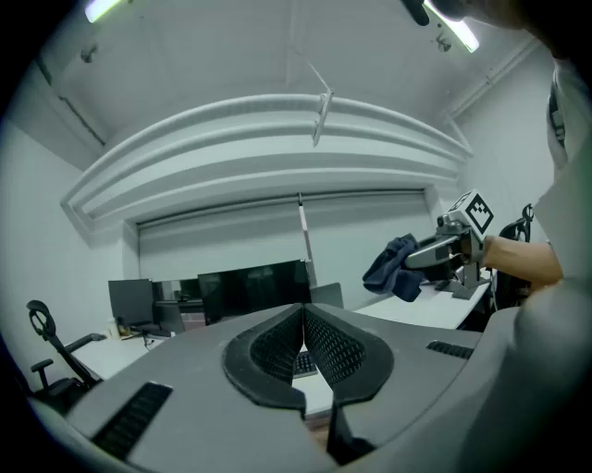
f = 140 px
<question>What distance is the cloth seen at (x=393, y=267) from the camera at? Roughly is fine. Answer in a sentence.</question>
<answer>The camera is 200 mm from the cloth seen at (x=393, y=267).</answer>
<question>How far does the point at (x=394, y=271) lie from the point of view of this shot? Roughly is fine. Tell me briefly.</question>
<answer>199 mm, roughly.</answer>
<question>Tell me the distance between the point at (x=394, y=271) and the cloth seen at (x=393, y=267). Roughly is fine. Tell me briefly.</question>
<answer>Best guess: 6 mm.</answer>
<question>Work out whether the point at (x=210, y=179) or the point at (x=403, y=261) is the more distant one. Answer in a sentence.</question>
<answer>The more distant is the point at (x=210, y=179).</answer>
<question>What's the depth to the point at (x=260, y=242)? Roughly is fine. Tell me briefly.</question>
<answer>Somewhere near 1176 mm.</answer>
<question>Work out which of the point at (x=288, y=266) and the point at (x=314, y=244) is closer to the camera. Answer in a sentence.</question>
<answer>The nearer one is the point at (x=288, y=266).</answer>
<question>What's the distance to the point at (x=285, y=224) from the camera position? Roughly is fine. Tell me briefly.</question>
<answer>About 1234 mm.</answer>
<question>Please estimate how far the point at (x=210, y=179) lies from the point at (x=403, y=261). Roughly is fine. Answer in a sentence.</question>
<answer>I'd say 1355 mm.</answer>
